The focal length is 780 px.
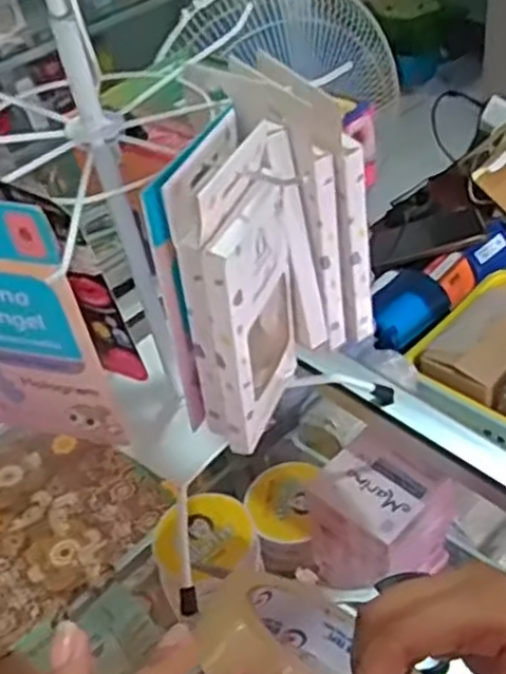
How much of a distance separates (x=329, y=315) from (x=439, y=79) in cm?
238.3

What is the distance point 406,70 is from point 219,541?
8.097 feet

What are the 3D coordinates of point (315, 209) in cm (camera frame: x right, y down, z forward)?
(3.1, -6.0, 38.1)

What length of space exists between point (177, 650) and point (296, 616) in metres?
0.120

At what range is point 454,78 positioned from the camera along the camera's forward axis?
2.554 m

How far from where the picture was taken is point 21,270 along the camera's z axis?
0.345 m

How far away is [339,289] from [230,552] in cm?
28.5

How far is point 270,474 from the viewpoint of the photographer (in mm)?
691

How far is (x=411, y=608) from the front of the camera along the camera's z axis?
26.8 cm

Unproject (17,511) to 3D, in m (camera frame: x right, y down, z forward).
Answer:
(-0.491, 0.377, 1.715)

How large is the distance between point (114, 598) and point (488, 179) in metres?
0.657

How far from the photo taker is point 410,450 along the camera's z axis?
21.44 inches

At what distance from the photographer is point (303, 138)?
36.7 cm

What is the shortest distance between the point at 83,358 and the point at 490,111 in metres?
0.941

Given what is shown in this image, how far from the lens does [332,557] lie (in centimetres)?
57.8

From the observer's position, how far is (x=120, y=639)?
1.914 ft

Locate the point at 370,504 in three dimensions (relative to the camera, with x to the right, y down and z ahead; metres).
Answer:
(0.080, 0.115, 0.517)

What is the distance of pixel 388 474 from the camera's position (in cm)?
53.2
